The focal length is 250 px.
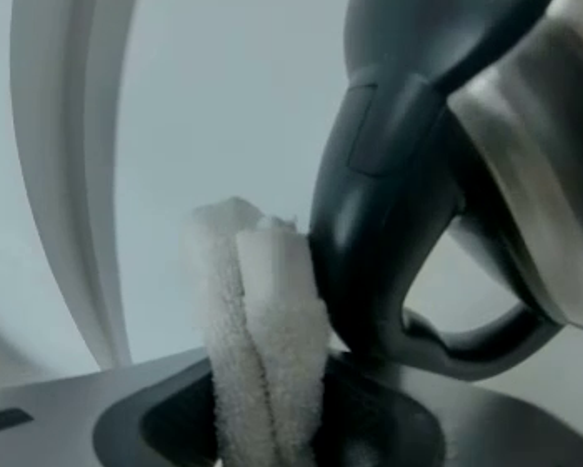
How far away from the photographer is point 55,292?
65.7 centimetres

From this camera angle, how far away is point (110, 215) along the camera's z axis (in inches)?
24.84

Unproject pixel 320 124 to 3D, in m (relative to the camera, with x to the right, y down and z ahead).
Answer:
(0.062, -0.223, 0.488)

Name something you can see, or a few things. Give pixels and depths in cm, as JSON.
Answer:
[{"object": "folded cloth", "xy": [264, 326], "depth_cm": 7.7}]

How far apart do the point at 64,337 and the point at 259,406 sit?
1.512m

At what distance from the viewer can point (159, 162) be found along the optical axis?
0.529 m

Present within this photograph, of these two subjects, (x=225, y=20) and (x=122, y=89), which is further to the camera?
(x=122, y=89)

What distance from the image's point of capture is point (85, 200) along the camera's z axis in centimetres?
59.1

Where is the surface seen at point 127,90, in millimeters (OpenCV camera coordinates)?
(-338, -295, 412)

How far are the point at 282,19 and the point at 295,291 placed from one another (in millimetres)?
473

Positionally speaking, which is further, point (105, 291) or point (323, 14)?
point (105, 291)

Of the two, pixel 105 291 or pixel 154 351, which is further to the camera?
pixel 154 351

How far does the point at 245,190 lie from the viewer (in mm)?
589

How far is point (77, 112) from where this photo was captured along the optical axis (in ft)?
1.400

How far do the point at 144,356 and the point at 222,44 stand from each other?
5.598 feet

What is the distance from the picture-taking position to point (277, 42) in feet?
1.239

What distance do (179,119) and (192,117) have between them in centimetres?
3.0

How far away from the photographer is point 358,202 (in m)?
0.074
